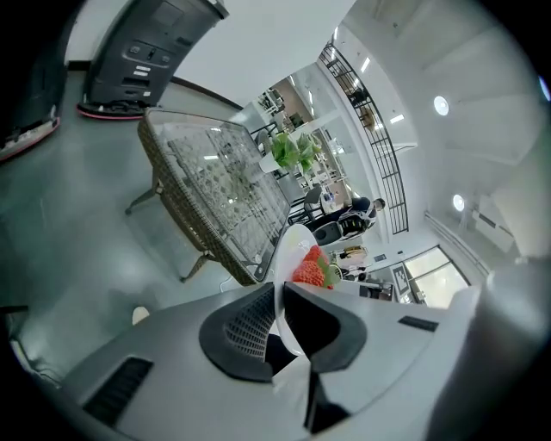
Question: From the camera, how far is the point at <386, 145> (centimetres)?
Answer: 338.5 cm.

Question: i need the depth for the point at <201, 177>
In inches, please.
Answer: 13.1 in.

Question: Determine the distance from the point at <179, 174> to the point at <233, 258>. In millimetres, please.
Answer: 255 mm.

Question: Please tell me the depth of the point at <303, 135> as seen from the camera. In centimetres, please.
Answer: 58.3 cm.

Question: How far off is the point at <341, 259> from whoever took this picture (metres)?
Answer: 4.769 m.

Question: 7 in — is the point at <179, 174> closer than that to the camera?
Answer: No.

